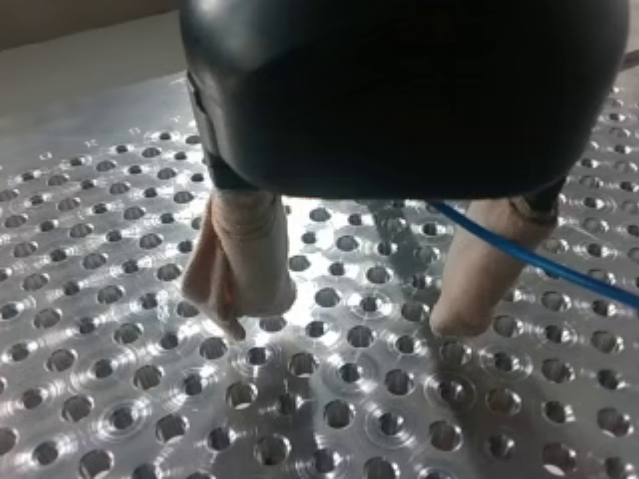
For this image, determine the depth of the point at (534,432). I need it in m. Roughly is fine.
0.15 m
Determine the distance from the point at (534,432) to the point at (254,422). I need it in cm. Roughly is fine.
7 cm
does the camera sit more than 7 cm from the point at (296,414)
Yes
